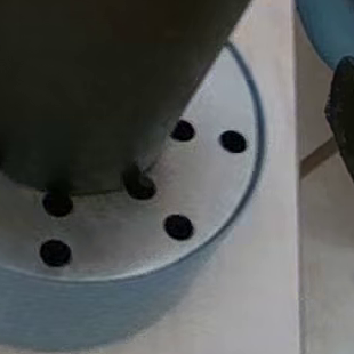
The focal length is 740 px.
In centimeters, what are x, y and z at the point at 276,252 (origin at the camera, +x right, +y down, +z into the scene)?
(3.1, 2.4, 26.6)

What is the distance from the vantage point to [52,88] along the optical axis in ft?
0.523

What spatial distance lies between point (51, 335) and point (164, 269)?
0.039 metres

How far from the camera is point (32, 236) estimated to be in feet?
0.626

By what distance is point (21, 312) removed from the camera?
0.200 metres

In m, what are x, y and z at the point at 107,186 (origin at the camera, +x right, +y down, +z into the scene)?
(-0.019, 0.002, 0.201)

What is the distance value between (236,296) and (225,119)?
0.194ft

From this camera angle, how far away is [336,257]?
3.847 feet

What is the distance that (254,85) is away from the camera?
0.238 metres

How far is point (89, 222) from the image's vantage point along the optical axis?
0.651 feet

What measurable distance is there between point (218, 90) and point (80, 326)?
0.270ft

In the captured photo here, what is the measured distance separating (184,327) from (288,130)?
0.093m

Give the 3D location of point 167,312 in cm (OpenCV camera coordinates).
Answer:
(-0.4, 4.1, 24.2)

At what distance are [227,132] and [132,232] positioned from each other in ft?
0.154

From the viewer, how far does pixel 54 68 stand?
15.3 cm

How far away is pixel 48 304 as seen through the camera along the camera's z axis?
0.196 meters

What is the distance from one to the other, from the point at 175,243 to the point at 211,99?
0.172 ft

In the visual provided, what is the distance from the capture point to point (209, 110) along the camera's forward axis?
23.2 centimetres
